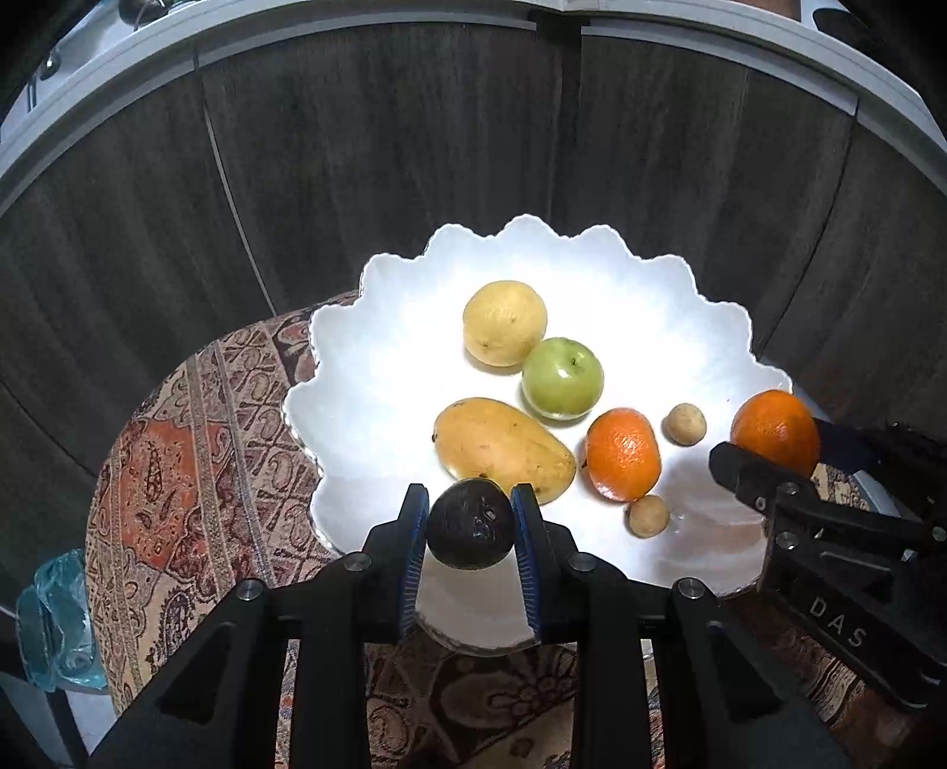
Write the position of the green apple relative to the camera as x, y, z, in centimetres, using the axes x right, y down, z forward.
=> [5.0, -1.4, 19.1]
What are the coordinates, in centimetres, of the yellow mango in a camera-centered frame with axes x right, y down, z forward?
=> [1.6, 2.3, 17.1]
